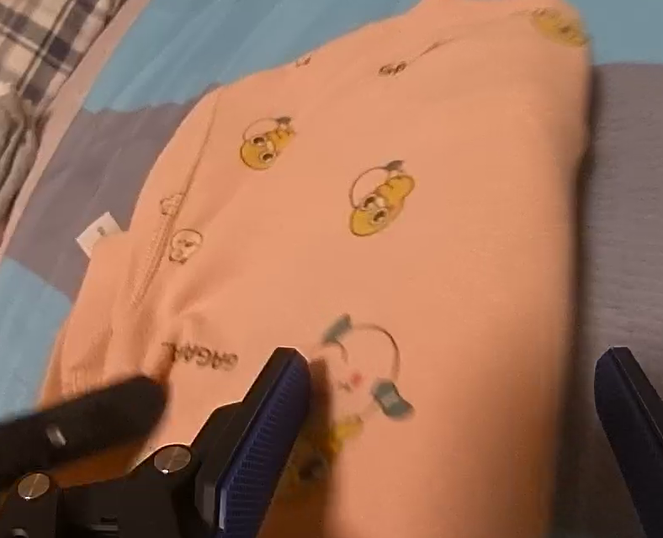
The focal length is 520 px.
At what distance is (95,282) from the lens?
18.7 cm

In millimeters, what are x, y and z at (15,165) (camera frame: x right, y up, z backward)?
(-417, 117, -572)

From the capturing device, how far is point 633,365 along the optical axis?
0.097 m

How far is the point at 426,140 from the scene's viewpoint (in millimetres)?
140

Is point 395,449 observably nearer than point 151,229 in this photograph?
Yes

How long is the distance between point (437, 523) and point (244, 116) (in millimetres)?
160

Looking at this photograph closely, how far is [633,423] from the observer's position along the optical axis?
3.31 inches

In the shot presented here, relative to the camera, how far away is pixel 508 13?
0.152m

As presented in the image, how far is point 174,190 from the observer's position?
0.189 m

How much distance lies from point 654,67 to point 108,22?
2.755ft

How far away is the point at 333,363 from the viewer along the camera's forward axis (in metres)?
0.123

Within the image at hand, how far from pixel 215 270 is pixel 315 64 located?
0.090 metres

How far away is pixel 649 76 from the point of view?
0.496ft

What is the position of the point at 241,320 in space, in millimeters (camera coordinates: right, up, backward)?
(-27, -15, -150)

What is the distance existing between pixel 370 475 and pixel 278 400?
2.4 centimetres

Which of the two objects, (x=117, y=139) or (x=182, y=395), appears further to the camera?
(x=117, y=139)

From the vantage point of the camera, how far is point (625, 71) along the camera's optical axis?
158 mm

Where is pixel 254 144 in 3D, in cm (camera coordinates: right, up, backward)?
(-2.9, 4.5, -18.6)

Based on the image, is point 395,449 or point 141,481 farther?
point 395,449

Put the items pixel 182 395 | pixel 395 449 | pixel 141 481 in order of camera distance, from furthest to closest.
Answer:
pixel 182 395 > pixel 395 449 > pixel 141 481

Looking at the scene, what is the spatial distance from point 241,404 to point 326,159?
8.9cm

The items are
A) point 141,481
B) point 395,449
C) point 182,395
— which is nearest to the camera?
point 141,481
